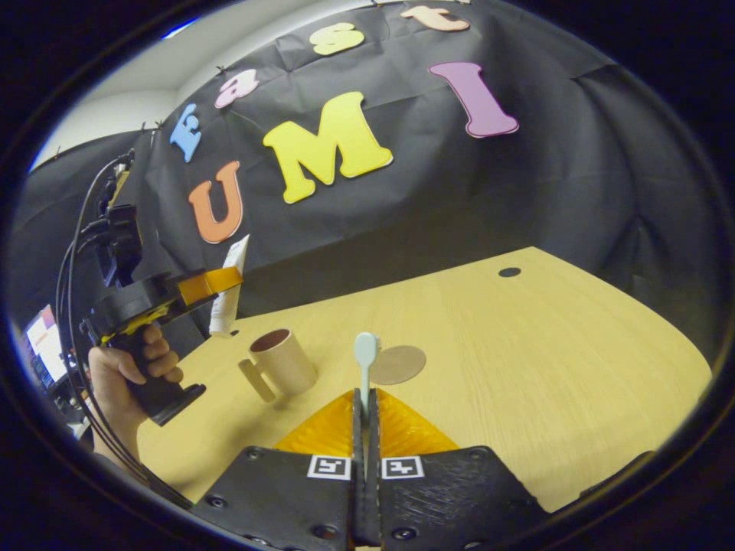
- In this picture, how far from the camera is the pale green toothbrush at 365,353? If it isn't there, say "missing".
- 0.132 meters
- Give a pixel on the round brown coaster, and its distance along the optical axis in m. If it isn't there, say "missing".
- 398,364, 0.331 meters
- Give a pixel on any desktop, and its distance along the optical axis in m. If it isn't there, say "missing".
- 529,360, 0.234 meters
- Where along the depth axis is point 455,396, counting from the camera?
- 0.233 meters
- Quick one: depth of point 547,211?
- 0.521 meters
